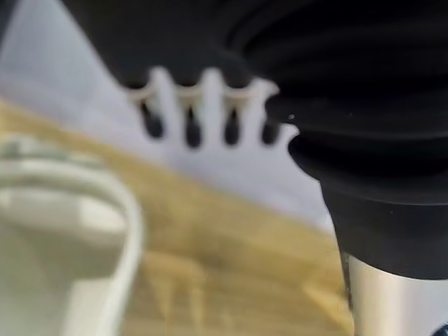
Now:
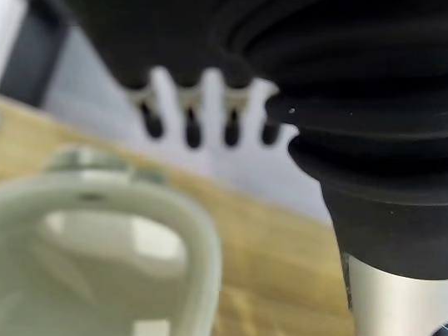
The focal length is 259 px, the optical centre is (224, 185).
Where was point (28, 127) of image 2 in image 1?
out of view
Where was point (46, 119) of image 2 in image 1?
out of view
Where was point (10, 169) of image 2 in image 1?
out of view
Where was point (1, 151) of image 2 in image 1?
out of view
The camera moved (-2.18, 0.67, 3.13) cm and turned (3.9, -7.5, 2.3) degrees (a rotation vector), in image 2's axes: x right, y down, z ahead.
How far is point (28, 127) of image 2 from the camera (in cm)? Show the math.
Same point in image 1: out of view, so can't triangulate
Depth ≈ 24.2 cm
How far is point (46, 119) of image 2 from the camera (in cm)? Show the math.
Same point in image 1: out of view, so can't triangulate
Depth ≈ 24.4 cm
